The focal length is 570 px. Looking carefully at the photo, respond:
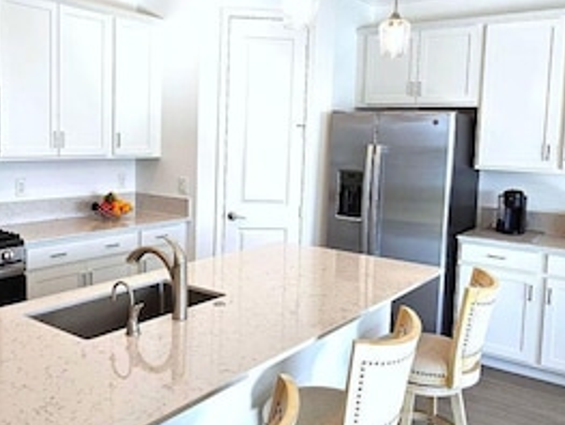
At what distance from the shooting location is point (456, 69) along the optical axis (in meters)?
4.28

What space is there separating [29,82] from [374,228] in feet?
8.45

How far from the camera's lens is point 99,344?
1.72m

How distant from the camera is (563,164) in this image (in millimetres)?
3982

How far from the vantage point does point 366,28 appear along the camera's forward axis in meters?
4.62

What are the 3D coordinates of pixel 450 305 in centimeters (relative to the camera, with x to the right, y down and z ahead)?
(118, 66, 432)

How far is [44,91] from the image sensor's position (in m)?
3.59

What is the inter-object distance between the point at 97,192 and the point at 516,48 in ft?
10.7

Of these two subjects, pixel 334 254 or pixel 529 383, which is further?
pixel 529 383

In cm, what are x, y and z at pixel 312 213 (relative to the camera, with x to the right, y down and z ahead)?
(21, 0, 453)

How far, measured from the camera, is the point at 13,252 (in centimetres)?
312

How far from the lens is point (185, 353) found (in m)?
1.70

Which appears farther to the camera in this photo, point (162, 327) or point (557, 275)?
point (557, 275)

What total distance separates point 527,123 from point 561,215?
0.75 metres

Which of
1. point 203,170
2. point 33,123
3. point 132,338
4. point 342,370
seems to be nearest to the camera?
point 132,338

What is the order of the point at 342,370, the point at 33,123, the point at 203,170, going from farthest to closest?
the point at 203,170 > the point at 33,123 > the point at 342,370

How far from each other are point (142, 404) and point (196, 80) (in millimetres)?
3182

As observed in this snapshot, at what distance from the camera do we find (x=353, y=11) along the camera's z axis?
4680 millimetres

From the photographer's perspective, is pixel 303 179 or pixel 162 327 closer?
pixel 162 327

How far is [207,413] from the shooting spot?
6.08 feet

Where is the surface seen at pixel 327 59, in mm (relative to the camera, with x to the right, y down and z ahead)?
(324, -1198, 4408)

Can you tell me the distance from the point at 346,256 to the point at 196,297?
3.32ft

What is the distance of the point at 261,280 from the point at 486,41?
106 inches
